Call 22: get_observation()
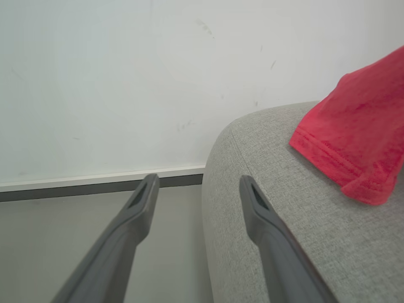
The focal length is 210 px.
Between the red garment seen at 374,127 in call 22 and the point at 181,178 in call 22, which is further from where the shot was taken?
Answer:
point at 181,178 in call 22
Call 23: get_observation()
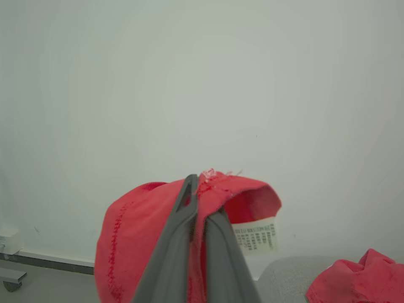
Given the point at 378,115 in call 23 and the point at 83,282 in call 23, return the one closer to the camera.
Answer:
point at 378,115 in call 23
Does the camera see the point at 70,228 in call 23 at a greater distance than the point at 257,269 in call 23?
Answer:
Yes.
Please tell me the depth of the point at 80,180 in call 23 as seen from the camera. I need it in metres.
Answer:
0.768
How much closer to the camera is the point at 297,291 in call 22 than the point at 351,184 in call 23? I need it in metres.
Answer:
0.580
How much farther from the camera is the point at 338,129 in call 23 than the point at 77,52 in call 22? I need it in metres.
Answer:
0.172
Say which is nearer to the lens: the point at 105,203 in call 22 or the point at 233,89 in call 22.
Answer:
point at 233,89 in call 22
